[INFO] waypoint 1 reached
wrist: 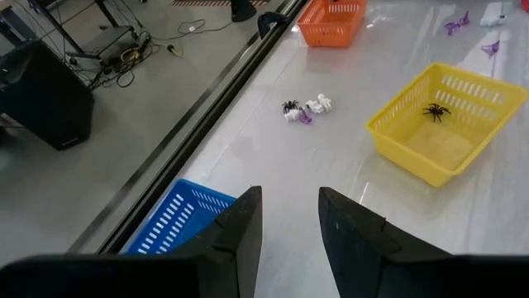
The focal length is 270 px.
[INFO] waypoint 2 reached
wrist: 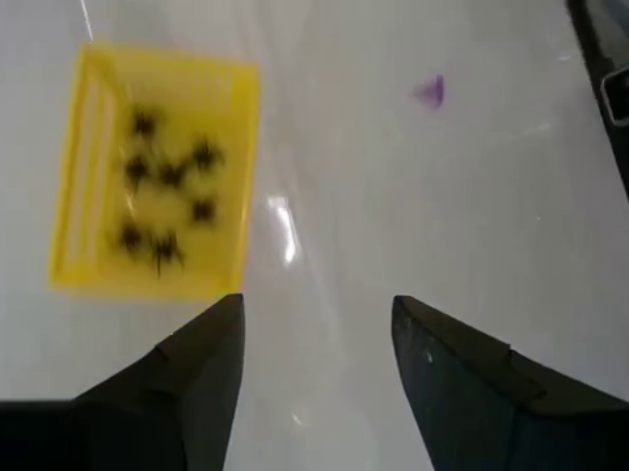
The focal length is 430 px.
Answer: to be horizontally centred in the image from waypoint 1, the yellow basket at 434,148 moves left.
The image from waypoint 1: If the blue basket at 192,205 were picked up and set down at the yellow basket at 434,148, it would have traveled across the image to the right.
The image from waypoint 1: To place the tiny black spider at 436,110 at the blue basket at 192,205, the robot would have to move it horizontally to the left in the image.
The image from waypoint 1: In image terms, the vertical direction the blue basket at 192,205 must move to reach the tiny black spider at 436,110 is up.
